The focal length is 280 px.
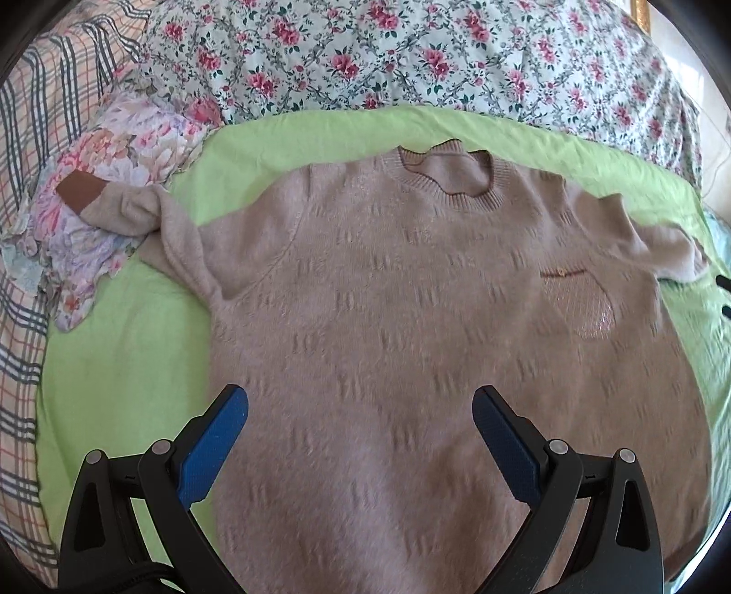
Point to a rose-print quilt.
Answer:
[411,55]

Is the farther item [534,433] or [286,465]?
[286,465]

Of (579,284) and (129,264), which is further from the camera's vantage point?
(129,264)

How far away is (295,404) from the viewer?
18.3 cm

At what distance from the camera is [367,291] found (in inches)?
8.97

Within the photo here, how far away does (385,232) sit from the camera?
26.7 centimetres

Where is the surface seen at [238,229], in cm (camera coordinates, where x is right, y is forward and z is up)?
(-13.8, 29.2, 8.9)

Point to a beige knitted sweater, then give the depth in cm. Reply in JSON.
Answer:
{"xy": [411, 297], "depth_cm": 22.4}

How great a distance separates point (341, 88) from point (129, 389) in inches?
19.15

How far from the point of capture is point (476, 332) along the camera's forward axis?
0.677 feet

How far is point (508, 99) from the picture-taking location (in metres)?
0.33

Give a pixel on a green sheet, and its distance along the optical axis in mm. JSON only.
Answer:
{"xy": [128, 357], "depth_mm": 215}

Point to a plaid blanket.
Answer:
[23,297]

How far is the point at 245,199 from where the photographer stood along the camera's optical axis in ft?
1.05

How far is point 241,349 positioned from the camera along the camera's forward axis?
0.21 m

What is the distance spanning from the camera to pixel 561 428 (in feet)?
0.52

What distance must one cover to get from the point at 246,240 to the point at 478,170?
0.29 m

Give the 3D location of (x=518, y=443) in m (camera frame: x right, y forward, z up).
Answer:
(0.048, 0.068, -0.041)

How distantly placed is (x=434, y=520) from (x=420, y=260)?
207 millimetres

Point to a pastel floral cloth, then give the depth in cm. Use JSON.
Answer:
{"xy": [143, 141], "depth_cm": 29.3}

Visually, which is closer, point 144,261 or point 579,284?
point 579,284

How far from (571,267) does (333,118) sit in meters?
0.39
